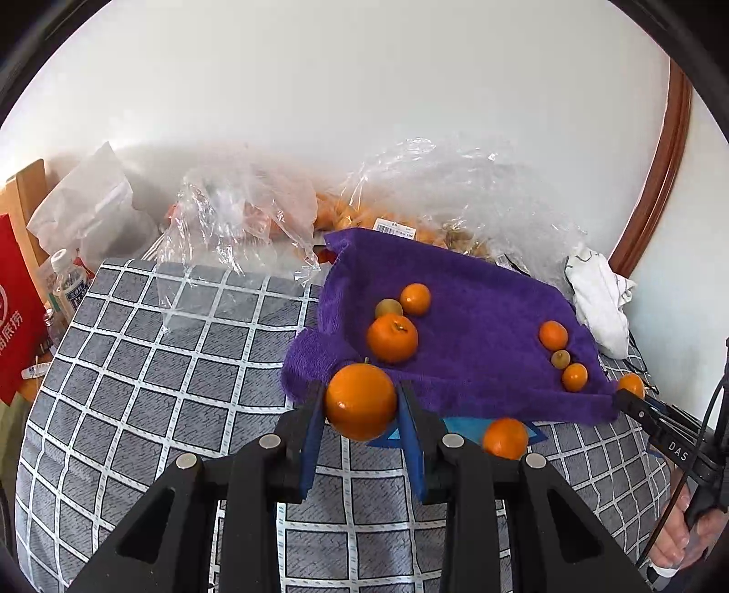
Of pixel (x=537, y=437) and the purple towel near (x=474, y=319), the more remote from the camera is the purple towel near (x=474, y=319).
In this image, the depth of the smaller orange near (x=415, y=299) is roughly 10.7 in.
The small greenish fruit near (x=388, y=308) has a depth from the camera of 10.0 in.
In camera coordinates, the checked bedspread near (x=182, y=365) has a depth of 7.5 in.
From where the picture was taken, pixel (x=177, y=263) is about 9.4 in away.
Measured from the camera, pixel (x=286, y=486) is 2.5 in away.
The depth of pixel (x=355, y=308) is 10.1 in.
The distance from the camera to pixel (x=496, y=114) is 13.0 in.
